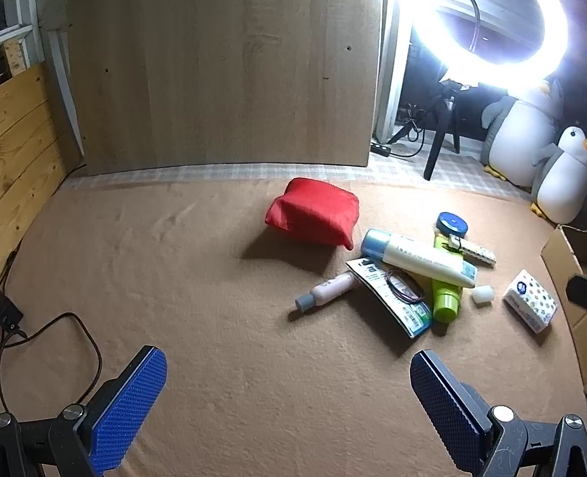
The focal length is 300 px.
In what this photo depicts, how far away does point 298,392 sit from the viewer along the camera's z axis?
24.0 cm

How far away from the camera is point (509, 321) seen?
0.288m

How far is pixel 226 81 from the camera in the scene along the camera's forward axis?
16.70 inches

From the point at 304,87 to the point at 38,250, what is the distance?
0.514 meters

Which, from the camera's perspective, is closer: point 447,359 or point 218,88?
point 447,359

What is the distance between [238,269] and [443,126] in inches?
17.11

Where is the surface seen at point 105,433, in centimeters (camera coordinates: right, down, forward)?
(-5.3, 5.3, 5.6)

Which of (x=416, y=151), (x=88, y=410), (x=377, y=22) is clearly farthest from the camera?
(x=416, y=151)

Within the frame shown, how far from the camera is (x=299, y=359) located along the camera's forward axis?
0.864ft

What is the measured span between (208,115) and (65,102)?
38.3 cm

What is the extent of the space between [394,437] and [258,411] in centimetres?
12.6

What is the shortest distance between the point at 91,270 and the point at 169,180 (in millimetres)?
211

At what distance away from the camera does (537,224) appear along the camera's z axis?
42.6cm

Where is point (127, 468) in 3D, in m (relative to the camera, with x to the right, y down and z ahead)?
(-0.150, 0.203, 0.171)

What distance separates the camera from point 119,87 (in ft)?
1.349

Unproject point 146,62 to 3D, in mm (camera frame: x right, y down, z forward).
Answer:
(-245, -305, 392)

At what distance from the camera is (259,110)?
0.455 m

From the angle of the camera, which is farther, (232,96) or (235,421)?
(232,96)

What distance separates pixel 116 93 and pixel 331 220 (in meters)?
0.445

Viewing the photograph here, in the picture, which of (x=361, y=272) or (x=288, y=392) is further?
(x=361, y=272)

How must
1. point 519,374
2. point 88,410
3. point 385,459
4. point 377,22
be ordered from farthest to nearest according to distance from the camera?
1. point 377,22
2. point 519,374
3. point 385,459
4. point 88,410

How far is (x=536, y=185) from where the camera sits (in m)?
0.446

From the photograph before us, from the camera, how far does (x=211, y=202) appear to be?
0.425 metres
